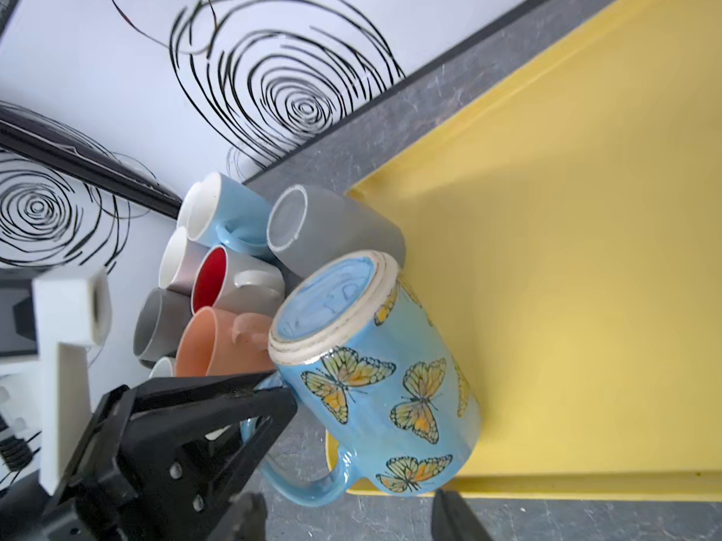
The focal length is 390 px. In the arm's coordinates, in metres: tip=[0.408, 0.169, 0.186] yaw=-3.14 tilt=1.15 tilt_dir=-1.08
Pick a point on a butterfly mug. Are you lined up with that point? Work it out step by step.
Butterfly mug: at (366, 363)
Going straight down, the gripper lands at: (579, 503)
Gap right in the picture ≈ -0.046 m
Gap up in the picture ≈ 0.056 m
Picture right, in the arm's axes = (cos(yaw), sin(yaw)) = (cos(-3.14), sin(-3.14)) = (-1.000, -0.002)
Picture up, in the arm's axes = (-sin(yaw), cos(yaw)) = (0.002, -1.000)
Move = gap right × picture right + gap up × picture up = -0.046 × (-1.000, -0.002) + 0.056 × (0.002, -1.000) = (0.046, -0.056) m
New position = tip + move = (0.408, 0.169) + (0.046, -0.056) = (0.454, 0.113) m
Distance to move = √(0.046² + (-0.056)²) = 0.072 m
Lined up (within 0.02 m)? 0.072 ≥ 0.02, so no
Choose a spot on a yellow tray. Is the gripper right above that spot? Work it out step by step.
Yellow tray: at (659, 217)
Going straight down, the gripper lands at: (579, 503)
Gap right in the picture ≈ 0.070 m
Gap up in the picture ≈ 0.129 m
Picture right, in the arm's axes = (cos(yaw), sin(yaw)) = (cos(-3.14), sin(-3.14)) = (-1.000, -0.002)
Picture up, in the arm's axes = (-sin(yaw), cos(yaw)) = (0.002, -1.000)
Move = gap right × picture right + gap up × picture up = 0.070 × (-1.000, -0.002) + 0.129 × (0.002, -1.000) = (-0.070, -0.129) m
New position = tip + move = (0.408, 0.169) + (-0.070, -0.129) = (0.338, 0.040) m
Distance to move = √((-0.070)² + (-0.129)²) = 0.147 m
Lined up (within 0.02 m)? 0.147 ≥ 0.02, so no
